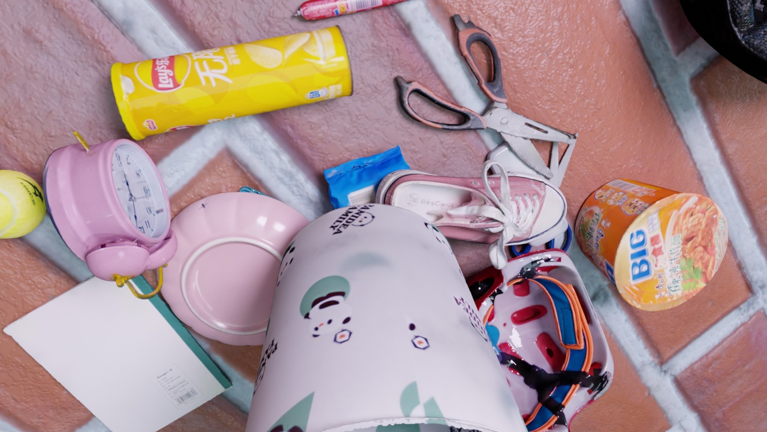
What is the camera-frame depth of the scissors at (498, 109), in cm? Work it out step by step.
Opposite edges: (453, 21), (577, 137)
Physical span across the line of sight: about 18.9 cm
Span in pixels = sqrt((577 - 453)^2 + (137 - 21)^2) = 170 px
Focal length: about 550 px
Depth = focal length * physical span / span in pixels = 550 * 18.9 / 170 = 61.1 cm
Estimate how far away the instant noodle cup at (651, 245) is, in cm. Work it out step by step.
Opposite edges: (576, 240), (727, 240)
Physical span across the line of sight: about 18.9 cm
Span in pixels = 727 - 576 = 151 px
Depth = focal length * physical span / span in pixels = 550 * 18.9 / 151 = 68.8 cm
